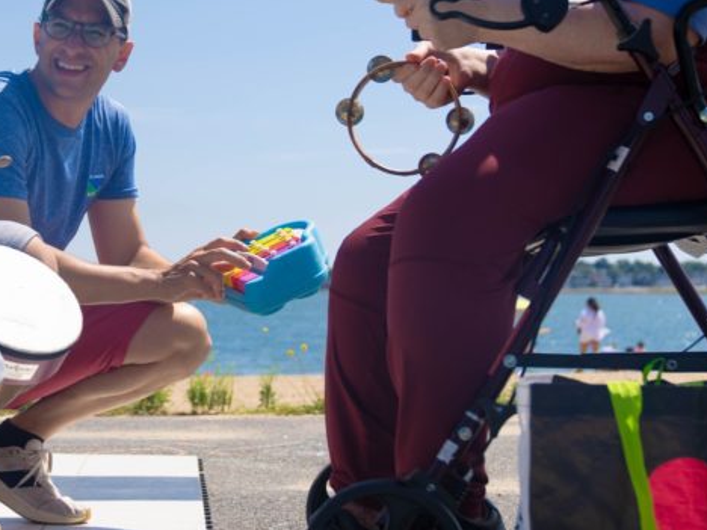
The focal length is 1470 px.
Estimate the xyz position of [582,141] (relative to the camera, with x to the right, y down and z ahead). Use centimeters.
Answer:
(40, -22, 264)

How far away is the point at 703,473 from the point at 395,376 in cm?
57

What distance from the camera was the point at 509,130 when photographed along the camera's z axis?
2.67m

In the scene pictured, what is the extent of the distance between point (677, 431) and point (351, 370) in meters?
0.79

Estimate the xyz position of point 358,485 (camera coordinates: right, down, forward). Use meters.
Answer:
(0.01, 0.38, 2.55)

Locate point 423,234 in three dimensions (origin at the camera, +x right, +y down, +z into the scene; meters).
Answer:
(0.12, -0.05, 2.65)

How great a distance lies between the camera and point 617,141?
2.64 metres

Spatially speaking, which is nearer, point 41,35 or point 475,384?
point 475,384

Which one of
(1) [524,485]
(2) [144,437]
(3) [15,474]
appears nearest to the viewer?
(1) [524,485]

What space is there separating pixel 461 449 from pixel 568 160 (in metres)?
0.54

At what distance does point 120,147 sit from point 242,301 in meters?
0.96

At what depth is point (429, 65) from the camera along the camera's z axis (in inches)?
126

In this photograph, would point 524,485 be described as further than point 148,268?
No

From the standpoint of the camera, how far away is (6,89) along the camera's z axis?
4145 millimetres

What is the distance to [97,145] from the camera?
14.4ft

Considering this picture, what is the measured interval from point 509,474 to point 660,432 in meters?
3.18

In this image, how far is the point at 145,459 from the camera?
535 cm

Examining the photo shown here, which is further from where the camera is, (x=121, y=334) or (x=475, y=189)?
(x=121, y=334)

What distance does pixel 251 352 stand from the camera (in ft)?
168

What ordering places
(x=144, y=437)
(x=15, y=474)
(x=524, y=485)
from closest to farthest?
(x=524, y=485) < (x=15, y=474) < (x=144, y=437)

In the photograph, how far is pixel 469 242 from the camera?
8.59 feet

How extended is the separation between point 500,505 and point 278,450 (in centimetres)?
168

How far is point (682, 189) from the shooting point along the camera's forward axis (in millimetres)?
2685
